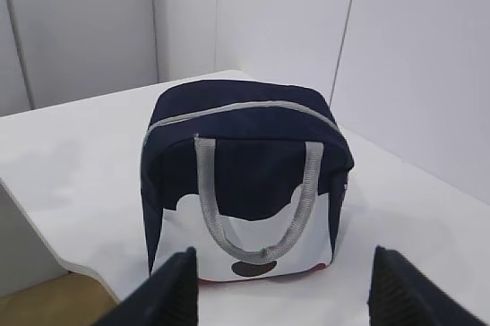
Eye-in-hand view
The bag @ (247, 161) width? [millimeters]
That'd be about 241 mm.
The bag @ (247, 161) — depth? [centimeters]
44.0 cm.
